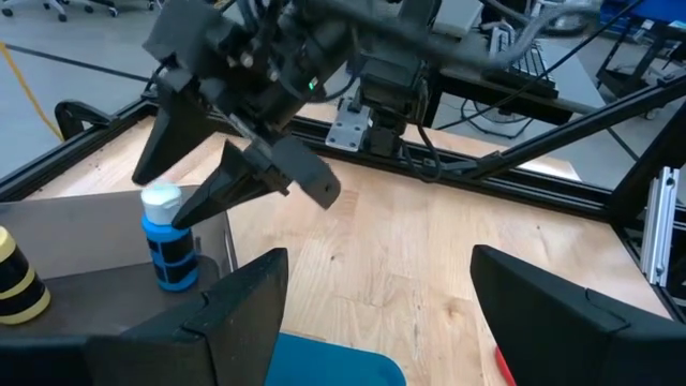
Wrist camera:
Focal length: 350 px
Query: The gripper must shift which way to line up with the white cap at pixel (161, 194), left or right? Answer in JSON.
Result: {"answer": "left"}
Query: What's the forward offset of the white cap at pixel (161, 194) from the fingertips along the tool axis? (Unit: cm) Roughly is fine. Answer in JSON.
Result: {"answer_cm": 14}
